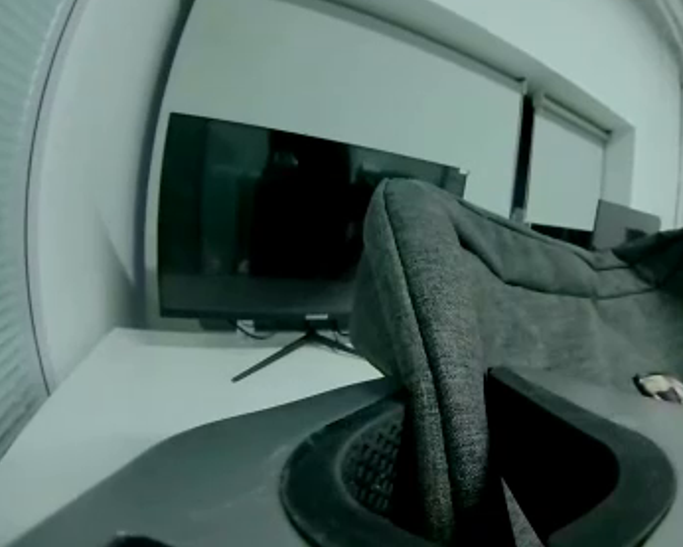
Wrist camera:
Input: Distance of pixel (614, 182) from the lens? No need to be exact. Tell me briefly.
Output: Looks like 1.16 m.
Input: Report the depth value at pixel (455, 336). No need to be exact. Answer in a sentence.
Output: That's 0.09 m.
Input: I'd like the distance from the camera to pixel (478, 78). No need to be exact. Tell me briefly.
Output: 0.91 m.
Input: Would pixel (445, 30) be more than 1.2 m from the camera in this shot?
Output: no
